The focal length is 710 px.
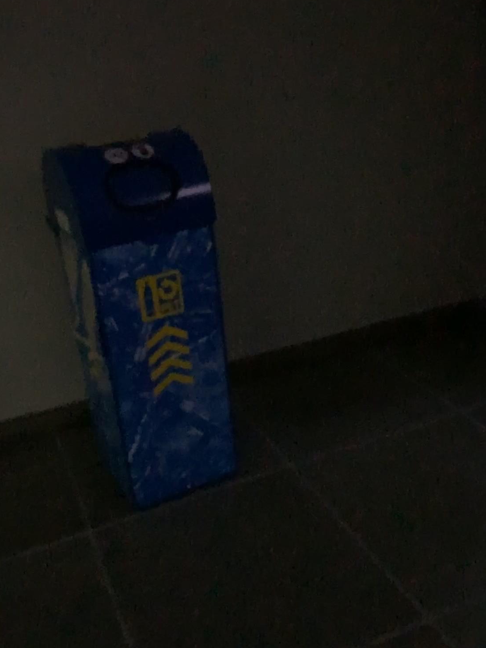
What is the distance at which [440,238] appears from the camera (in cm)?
313

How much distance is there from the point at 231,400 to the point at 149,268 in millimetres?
945

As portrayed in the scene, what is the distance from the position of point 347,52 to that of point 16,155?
127 centimetres

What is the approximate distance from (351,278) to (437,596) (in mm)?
1525

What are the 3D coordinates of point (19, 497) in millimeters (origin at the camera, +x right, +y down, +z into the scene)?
(-730, 565, 2294)

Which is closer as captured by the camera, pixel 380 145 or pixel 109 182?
pixel 109 182

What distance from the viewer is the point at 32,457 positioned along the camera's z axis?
8.20ft

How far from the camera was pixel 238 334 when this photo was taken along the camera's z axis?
2900mm

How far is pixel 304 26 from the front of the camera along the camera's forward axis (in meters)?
2.58

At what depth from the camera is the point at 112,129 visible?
2.41 m

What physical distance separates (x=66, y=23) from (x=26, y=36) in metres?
0.13

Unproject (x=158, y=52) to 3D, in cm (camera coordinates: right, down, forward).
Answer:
(-28, -91, 240)

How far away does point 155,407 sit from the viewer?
208 cm

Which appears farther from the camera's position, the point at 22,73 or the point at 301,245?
the point at 301,245

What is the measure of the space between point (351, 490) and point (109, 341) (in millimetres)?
874

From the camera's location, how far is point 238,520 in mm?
2098

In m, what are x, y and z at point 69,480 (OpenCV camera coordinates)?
(-0.58, 0.52, 2.36)

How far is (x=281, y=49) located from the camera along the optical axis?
2.57 metres

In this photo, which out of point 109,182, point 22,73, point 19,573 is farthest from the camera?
point 22,73

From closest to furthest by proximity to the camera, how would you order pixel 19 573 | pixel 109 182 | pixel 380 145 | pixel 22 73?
pixel 109 182
pixel 19 573
pixel 22 73
pixel 380 145

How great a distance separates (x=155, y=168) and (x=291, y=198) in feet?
3.27

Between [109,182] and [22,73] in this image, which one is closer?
[109,182]

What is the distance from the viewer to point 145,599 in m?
1.83
